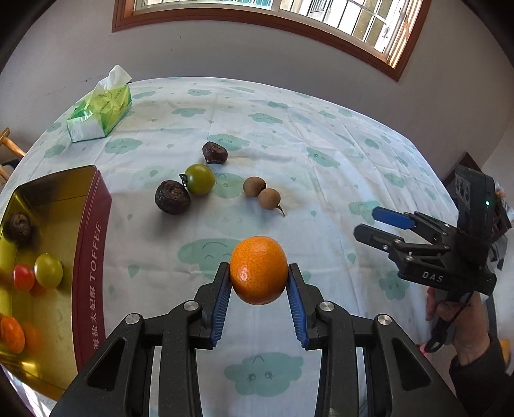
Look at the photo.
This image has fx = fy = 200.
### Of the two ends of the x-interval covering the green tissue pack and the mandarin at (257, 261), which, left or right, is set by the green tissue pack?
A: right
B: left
B

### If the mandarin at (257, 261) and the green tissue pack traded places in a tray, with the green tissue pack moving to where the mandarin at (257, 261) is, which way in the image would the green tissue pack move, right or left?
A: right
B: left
A

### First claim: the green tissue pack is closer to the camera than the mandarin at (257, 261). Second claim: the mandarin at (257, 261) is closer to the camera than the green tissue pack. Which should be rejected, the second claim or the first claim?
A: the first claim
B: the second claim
A

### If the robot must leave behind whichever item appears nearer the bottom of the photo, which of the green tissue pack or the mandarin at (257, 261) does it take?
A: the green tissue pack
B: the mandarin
A

